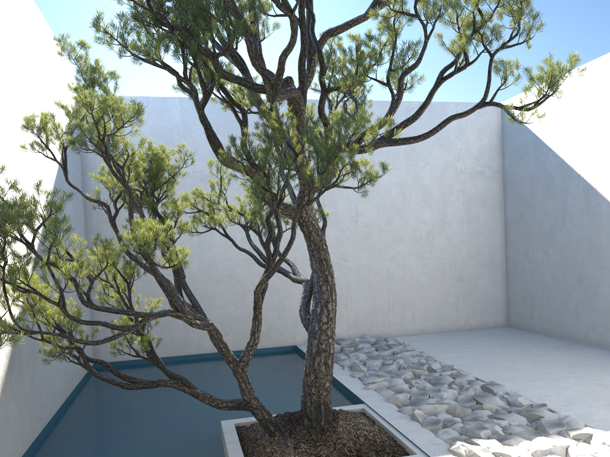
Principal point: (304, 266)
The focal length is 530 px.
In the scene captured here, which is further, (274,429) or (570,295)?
(570,295)

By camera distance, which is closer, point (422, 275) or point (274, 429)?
point (274, 429)

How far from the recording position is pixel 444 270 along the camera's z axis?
634cm

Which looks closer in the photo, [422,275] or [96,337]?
[96,337]

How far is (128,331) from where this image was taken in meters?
2.25

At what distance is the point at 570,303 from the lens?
5.48 meters

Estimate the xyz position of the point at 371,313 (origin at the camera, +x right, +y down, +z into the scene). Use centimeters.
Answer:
(77, 55, 615)

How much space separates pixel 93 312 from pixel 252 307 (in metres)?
1.65

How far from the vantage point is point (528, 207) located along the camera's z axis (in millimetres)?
6041

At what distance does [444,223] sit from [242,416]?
3720mm

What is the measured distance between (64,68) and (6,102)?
1943 millimetres

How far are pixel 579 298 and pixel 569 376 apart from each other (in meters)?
1.52

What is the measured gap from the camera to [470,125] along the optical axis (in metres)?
6.37

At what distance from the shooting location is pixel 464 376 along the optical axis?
417 centimetres

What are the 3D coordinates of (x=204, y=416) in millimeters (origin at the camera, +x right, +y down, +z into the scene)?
(-706, 1058, 3708)

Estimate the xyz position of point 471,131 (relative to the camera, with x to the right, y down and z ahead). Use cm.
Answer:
(201, -163, 637)

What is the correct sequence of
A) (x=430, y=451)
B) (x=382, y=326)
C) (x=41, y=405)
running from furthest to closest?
(x=382, y=326)
(x=41, y=405)
(x=430, y=451)

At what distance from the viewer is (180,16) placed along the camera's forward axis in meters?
2.18

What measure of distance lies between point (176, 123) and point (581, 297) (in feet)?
14.9

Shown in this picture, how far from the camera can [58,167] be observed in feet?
14.2

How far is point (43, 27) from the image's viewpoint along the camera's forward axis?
4.10m

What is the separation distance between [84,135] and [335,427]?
1.96m

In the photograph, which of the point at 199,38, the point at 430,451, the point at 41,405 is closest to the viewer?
the point at 199,38
